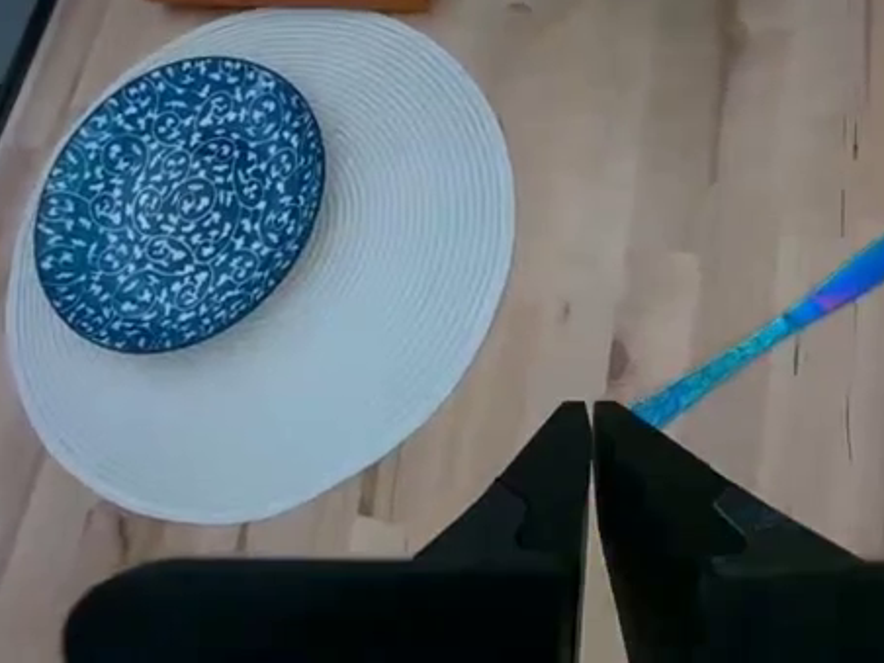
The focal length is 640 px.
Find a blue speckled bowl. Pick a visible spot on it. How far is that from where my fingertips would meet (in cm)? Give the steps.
Where the fingertips would meet: at (586, 423), depth ≈ 10.9 cm
Blue speckled bowl: at (180, 196), depth ≈ 43.6 cm
Ahead = object depth - fingertip depth = 43.6 - 10.9 = 32.7 cm
Right of the fingertips ≈ -24.9 cm
Down from the fingertips ≈ -10.1 cm
Straight-line distance = √(ahead² + right² + down²) = √(32.7² + (-24.9)² + (-10.1)²) = 42.3 cm
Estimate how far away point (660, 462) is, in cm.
7.9
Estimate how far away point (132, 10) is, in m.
0.507
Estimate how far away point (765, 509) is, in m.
0.067
